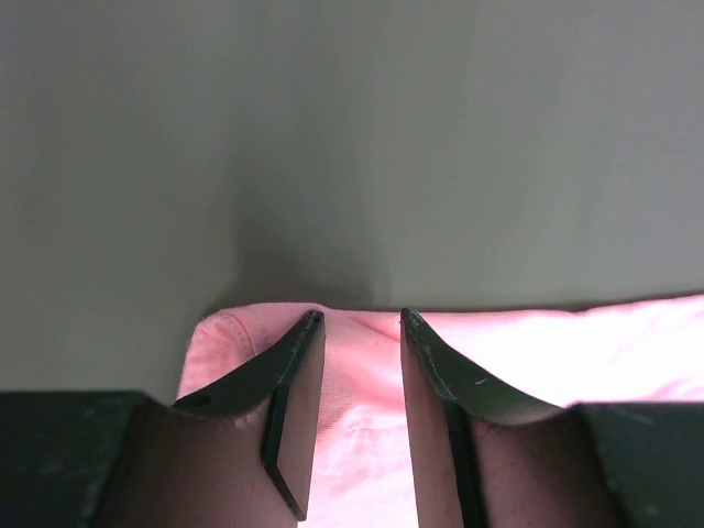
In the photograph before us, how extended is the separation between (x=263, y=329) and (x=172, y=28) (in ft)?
0.287

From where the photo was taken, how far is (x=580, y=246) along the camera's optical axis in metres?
0.199

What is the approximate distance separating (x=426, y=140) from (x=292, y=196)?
0.052 m

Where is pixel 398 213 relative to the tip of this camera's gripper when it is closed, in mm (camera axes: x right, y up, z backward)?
(14, 37, -3)

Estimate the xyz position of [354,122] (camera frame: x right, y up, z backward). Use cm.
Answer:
(-0.1, 4.5, -13.6)

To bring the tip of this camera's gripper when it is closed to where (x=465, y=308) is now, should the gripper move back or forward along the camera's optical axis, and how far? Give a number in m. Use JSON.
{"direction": "forward", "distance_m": 0.029}

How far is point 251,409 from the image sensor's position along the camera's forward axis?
67 millimetres

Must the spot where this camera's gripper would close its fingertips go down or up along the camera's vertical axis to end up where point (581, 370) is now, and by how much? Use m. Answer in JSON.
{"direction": "down", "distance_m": 0.036}

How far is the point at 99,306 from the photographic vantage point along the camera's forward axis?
0.388 ft

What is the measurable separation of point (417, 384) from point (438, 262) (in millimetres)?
74

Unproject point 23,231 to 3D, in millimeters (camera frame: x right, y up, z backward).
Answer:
(-84, 8, -106)

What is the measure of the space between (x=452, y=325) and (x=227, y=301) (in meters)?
0.089

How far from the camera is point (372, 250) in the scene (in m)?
0.151

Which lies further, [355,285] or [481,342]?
[481,342]

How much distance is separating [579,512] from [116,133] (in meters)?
0.122

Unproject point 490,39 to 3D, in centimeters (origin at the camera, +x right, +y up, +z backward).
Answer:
(4.6, 7.9, -14.9)

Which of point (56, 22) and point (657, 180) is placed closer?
point (56, 22)

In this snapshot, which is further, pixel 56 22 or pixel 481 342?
pixel 481 342

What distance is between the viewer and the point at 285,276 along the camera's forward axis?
0.140 meters

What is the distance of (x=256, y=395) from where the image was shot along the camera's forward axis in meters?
0.078

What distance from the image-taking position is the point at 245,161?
0.125 meters

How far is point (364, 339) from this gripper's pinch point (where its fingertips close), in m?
0.009

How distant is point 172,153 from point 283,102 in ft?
0.113

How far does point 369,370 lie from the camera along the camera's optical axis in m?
0.157

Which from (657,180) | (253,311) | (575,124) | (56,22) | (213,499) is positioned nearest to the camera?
(213,499)

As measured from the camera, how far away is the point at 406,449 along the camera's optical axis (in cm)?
18.0

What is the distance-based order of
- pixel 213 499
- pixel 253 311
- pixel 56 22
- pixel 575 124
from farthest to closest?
1. pixel 575 124
2. pixel 253 311
3. pixel 56 22
4. pixel 213 499
